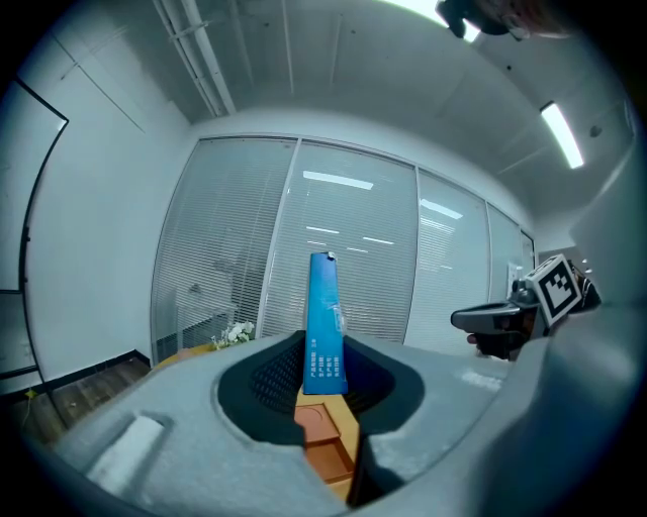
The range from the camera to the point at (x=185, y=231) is 102.2 centimeters.
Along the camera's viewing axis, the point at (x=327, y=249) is 107.9 centimeters out.
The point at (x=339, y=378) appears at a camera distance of 7.7 centimeters.
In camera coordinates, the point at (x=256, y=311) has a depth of 100.3 centimeters.
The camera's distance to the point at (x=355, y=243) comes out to 109.3 centimeters.
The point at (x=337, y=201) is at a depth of 111.8 centimeters.
